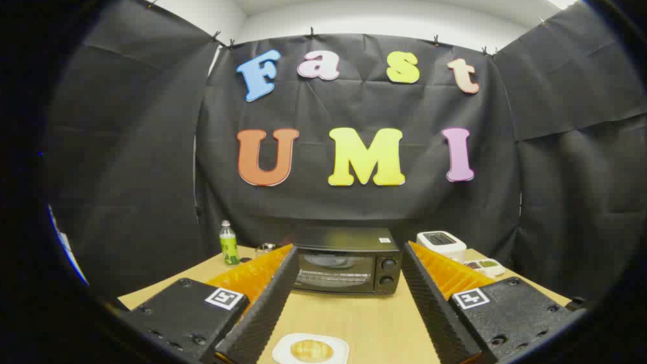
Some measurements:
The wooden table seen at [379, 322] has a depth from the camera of 39 centimeters.
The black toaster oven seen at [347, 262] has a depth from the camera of 51 centimeters.
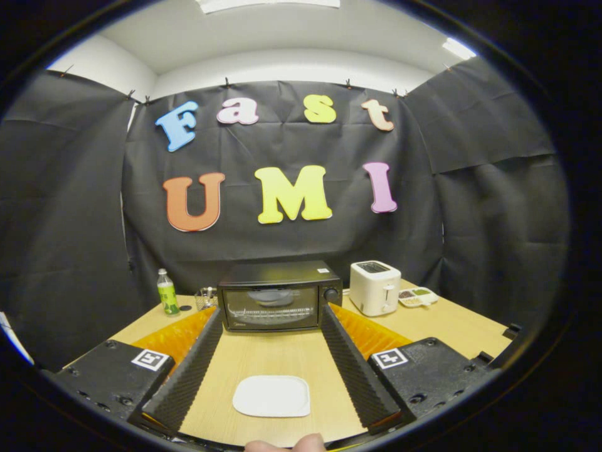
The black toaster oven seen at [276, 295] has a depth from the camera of 47 centimeters.
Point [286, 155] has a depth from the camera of 99 centimeters.
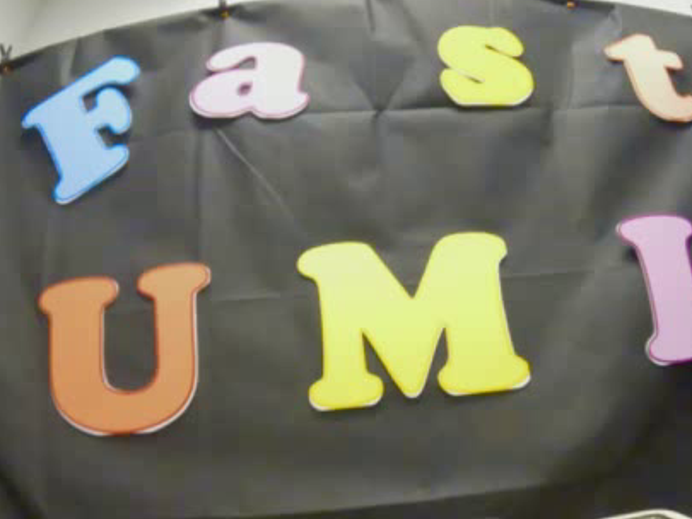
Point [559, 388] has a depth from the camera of 82 centimeters.
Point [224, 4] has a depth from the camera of 120 centimeters.
